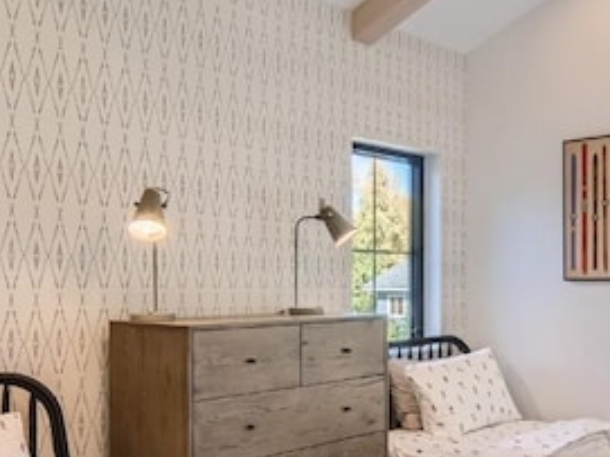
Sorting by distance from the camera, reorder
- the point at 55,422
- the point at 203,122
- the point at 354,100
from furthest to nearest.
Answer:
the point at 354,100 → the point at 203,122 → the point at 55,422

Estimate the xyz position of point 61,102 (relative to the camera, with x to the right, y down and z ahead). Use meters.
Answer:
(-0.95, -0.49, 3.39)

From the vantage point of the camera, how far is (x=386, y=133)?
471 cm

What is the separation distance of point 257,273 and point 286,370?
0.85 metres

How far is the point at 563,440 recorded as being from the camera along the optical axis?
3.70m

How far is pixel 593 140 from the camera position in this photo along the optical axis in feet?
14.7

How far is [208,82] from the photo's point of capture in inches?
153

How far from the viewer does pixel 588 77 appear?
456 centimetres

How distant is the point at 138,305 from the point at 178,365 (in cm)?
64

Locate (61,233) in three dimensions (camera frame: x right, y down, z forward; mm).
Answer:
(-958, 29, 3347)

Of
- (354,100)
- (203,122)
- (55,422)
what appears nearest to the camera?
(55,422)

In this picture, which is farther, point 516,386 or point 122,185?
point 516,386

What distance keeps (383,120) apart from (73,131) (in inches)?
75.3

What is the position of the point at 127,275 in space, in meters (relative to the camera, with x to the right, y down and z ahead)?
(-0.75, 0.21, 3.53)

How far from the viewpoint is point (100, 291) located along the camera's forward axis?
3442mm

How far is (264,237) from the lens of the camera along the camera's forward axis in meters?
4.05

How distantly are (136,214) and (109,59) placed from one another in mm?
720

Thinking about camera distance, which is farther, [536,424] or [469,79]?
[469,79]

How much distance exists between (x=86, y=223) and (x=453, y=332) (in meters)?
2.56

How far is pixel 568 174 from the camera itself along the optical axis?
460cm

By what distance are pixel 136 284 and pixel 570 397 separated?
2.63 meters

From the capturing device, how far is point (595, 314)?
4431 mm

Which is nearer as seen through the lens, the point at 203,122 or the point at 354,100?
the point at 203,122
